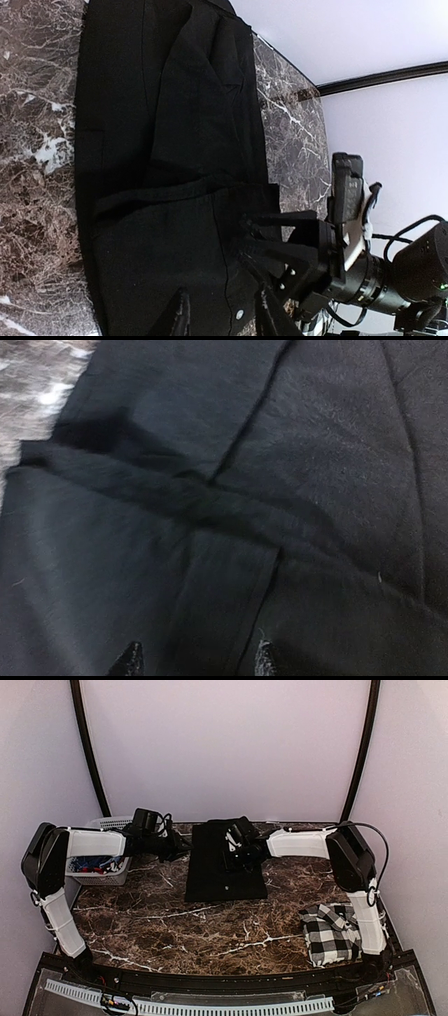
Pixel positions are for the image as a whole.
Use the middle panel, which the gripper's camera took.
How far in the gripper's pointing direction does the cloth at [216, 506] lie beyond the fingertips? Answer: 0.047 meters
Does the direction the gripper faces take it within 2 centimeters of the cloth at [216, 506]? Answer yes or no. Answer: no
